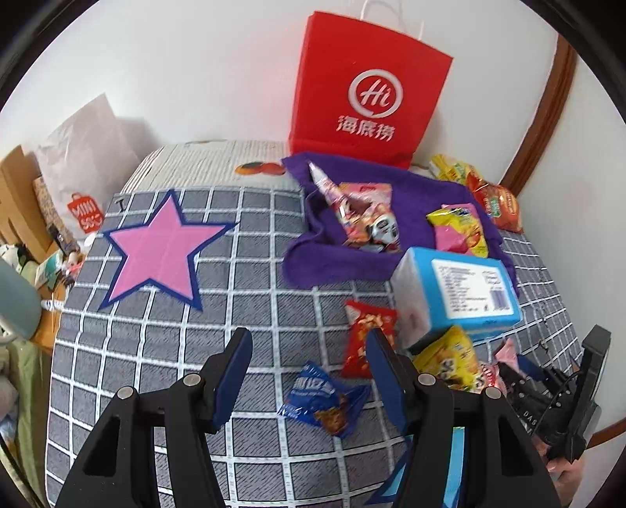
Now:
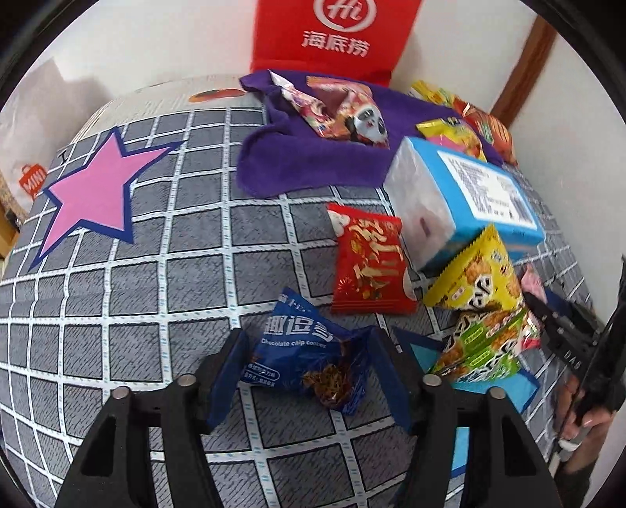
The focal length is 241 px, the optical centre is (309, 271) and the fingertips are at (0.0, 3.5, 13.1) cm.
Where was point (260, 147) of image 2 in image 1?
[301, 251]
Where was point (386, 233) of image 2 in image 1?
[384, 325]
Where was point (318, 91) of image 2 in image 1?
[347, 195]
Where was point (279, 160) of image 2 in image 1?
[315, 263]
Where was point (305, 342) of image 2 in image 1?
[316, 394]
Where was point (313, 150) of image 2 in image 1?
[340, 257]
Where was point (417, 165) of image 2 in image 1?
[414, 274]
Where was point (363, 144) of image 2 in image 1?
[377, 247]
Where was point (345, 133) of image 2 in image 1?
[365, 239]
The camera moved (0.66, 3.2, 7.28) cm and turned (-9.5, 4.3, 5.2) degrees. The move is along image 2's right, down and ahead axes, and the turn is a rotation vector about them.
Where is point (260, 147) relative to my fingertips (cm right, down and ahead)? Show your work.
Same point in image 1: (301, 251)
Lens distortion: too large to triangulate
Depth by eye ~ 14.8 cm
Right of the camera ~ -3.4 cm
Down from the camera ~ -8.5 cm
From the fingertips = (right, down, depth) - fingertips = (-3.4, -8.5, 14.8) - (0.0, 3.5, 13.1) = (-3.4, -12.0, 1.7) cm
Between the fingers? no
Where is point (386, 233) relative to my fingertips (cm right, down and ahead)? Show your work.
Same point in image 1: (384, 325)
Lens distortion: too large to triangulate
Depth by eye ~ 14.4 cm
Right of the camera ~ 4.9 cm
Down from the camera ~ -2.4 cm
From the fingertips = (right, down, depth) - fingertips = (4.9, -2.4, 14.4) - (0.0, 3.5, 13.1) = (4.9, -5.9, 1.3) cm
Between the fingers? no
